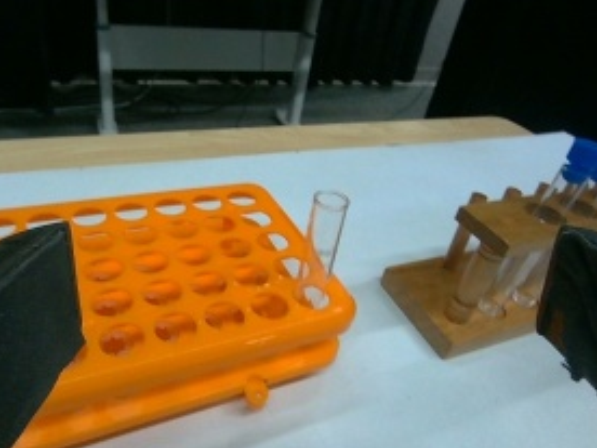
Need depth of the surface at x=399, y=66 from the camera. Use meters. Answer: About 2.625 m
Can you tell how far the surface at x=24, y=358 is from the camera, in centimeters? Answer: About 6.7 cm
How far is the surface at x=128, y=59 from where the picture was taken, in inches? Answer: About 63.1 in
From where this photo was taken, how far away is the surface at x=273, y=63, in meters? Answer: About 1.858 m
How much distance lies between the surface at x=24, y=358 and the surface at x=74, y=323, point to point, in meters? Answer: About 0.013 m
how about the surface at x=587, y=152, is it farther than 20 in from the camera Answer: No
